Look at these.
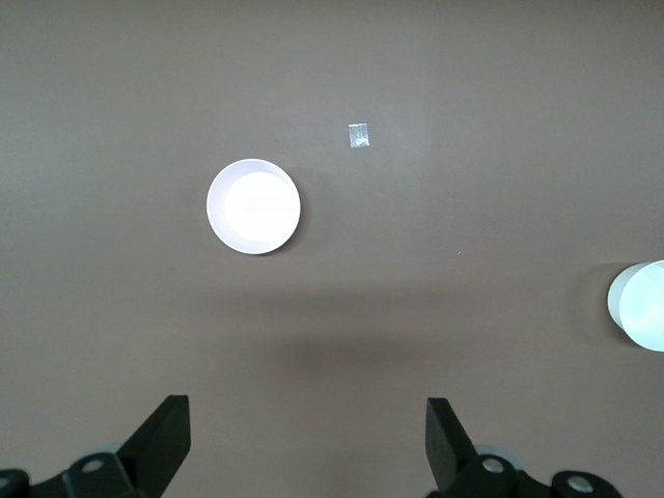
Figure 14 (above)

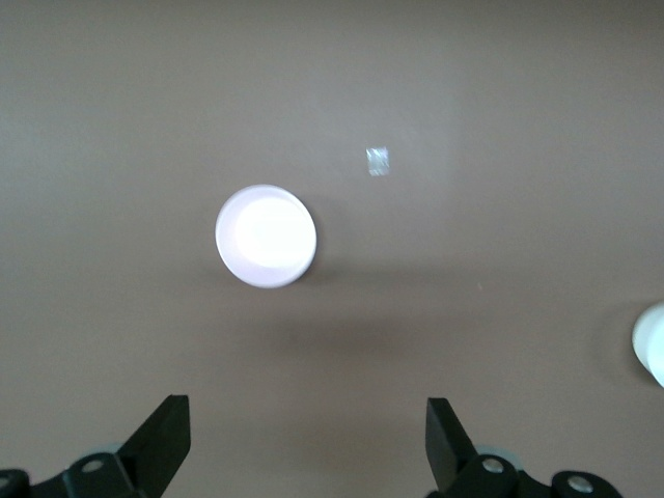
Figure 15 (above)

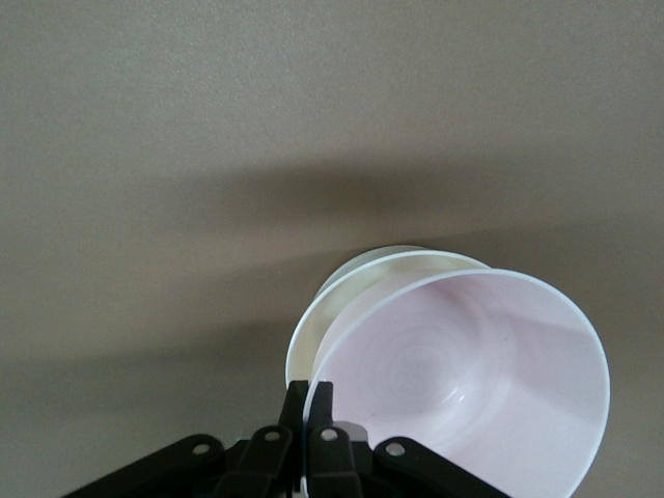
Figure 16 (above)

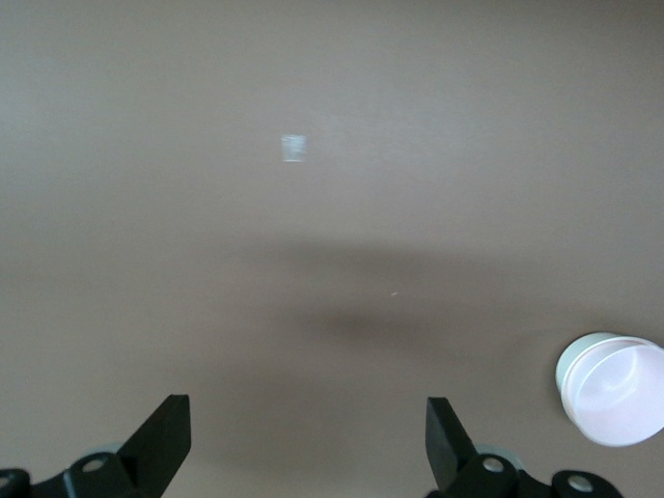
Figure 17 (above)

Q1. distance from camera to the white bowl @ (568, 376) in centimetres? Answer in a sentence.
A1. In this image, the depth of the white bowl @ (568, 376) is roughly 44.7 centimeters.

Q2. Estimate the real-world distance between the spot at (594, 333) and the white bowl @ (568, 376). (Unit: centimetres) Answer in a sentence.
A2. The spot at (594, 333) and the white bowl @ (568, 376) sit about 6.6 centimeters from each other.

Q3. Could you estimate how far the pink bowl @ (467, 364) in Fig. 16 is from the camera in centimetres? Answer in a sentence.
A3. The pink bowl @ (467, 364) in Fig. 16 is at a depth of 20.3 centimeters.

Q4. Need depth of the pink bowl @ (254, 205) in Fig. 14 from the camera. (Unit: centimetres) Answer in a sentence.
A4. The distance between the lens and the pink bowl @ (254, 205) in Fig. 14 is 54.9 centimeters.

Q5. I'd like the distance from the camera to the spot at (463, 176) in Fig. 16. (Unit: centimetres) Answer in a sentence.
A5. The z-distance from the camera to the spot at (463, 176) in Fig. 16 is 20.8 centimeters.

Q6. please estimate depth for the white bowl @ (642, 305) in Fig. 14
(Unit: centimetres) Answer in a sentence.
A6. The camera is separated from the white bowl @ (642, 305) in Fig. 14 by 53.0 centimeters.

